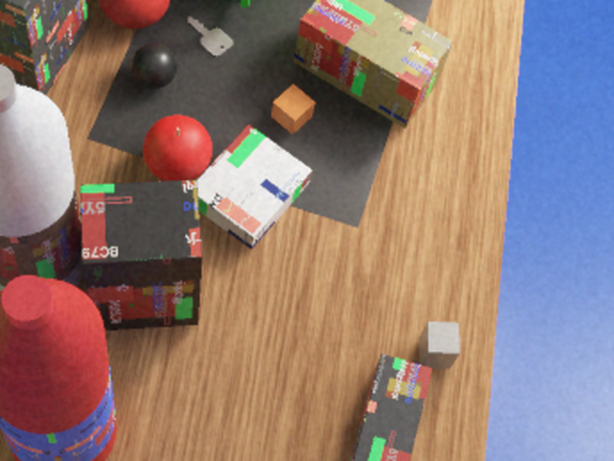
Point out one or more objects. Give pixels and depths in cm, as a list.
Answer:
- block (439, 345): 110.7 cm
- ball (154, 65): 119.4 cm

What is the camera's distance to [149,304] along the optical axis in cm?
108.1

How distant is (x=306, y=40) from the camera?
121.1cm

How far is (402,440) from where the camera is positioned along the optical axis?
107.5 cm

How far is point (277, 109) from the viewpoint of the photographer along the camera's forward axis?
1.210m

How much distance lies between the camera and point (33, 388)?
33.62 inches

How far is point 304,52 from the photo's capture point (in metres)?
1.231

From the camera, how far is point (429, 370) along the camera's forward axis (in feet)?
3.613

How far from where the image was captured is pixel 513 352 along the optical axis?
182.2cm
